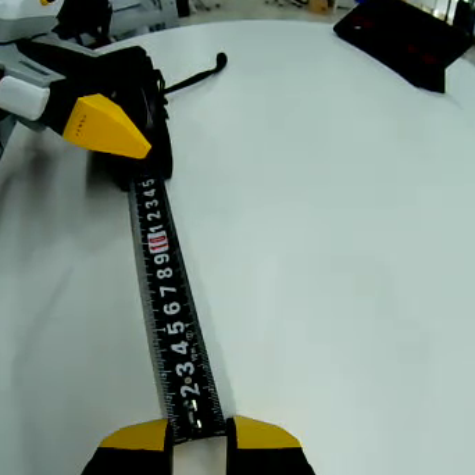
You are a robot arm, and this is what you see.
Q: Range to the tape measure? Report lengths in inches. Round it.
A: The tape measure is at a depth of 4 inches.
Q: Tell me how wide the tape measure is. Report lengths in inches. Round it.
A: The width of the tape measure is 1 inch.
